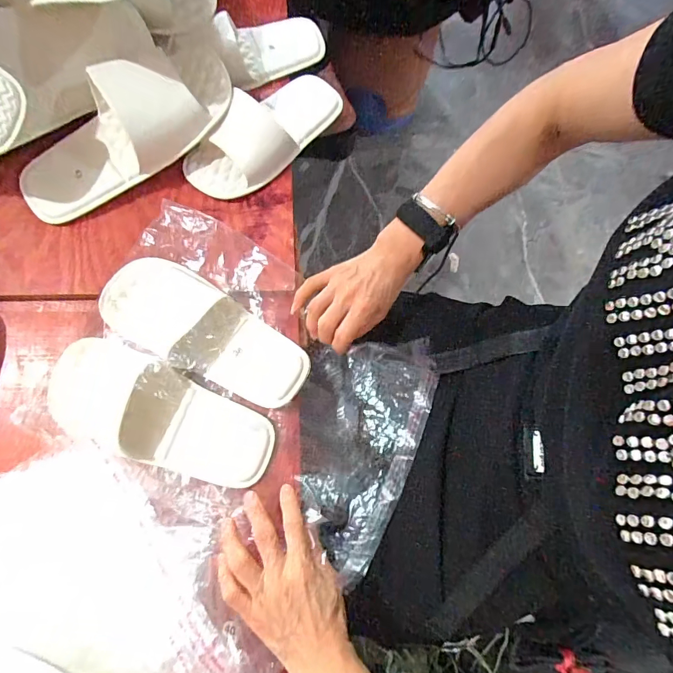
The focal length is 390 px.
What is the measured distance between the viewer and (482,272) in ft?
3.338

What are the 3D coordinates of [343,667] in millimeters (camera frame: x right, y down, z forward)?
(5, 251, 293)

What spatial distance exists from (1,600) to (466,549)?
42.0 centimetres

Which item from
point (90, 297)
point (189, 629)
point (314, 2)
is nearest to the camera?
point (189, 629)

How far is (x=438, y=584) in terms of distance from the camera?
0.395 meters

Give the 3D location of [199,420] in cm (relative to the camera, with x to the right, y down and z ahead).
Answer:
(-14.3, 8.8, 40.5)

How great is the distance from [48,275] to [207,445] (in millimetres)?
260

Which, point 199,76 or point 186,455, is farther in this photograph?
point 199,76

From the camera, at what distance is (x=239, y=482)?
1.282ft

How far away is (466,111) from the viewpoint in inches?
44.71

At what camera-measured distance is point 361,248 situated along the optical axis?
99.7 centimetres

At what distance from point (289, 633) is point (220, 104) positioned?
0.524m

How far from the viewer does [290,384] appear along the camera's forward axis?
1.330ft

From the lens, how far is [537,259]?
1.054 meters

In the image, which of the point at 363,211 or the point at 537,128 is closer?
the point at 537,128

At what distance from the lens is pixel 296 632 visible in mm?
308

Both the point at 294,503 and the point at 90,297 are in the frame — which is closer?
the point at 294,503

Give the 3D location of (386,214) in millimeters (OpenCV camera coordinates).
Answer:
(127, -309, 1010)

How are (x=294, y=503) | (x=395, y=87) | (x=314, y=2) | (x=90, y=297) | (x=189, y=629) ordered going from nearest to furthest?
(x=189, y=629) < (x=294, y=503) < (x=90, y=297) < (x=314, y=2) < (x=395, y=87)

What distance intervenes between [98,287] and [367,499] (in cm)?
37.2

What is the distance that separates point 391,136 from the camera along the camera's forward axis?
104.2 cm

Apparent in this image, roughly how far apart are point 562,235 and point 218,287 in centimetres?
99.5

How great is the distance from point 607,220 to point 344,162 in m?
0.741
